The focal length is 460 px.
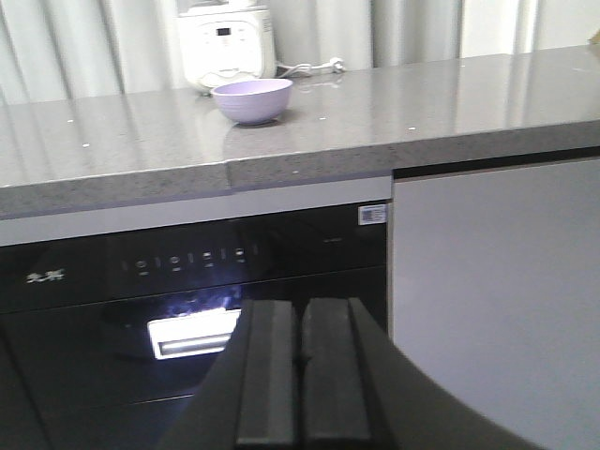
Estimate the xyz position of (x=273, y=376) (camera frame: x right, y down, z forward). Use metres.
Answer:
(-0.005, 0.030, 0.085)

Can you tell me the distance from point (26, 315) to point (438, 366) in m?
0.653

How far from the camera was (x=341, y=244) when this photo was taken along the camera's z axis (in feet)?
2.267

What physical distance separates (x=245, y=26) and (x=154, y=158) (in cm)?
45.3

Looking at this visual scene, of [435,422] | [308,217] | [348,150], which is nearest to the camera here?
[435,422]

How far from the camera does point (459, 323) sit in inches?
29.93

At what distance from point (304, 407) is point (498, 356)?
2.693 ft

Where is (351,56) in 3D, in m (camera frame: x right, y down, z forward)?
(0.126, -0.387, 1.188)

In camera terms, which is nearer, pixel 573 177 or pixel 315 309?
pixel 315 309

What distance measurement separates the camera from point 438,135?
2.065 ft

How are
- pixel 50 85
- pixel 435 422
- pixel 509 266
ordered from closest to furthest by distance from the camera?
pixel 435 422 → pixel 509 266 → pixel 50 85

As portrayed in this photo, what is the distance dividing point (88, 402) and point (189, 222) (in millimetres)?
372

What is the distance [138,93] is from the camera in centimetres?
116.2

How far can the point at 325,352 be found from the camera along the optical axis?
9.2 cm

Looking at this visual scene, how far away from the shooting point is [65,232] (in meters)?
0.646

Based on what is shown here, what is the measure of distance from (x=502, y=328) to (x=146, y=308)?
1.871ft

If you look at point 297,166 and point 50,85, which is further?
point 50,85

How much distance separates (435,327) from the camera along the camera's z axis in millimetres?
759

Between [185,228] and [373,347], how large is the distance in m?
0.599

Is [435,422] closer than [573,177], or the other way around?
[435,422]

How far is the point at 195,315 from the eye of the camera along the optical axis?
720 millimetres

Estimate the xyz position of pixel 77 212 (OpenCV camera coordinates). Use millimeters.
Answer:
(-301, 4, 630)

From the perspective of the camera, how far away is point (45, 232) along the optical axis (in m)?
0.643
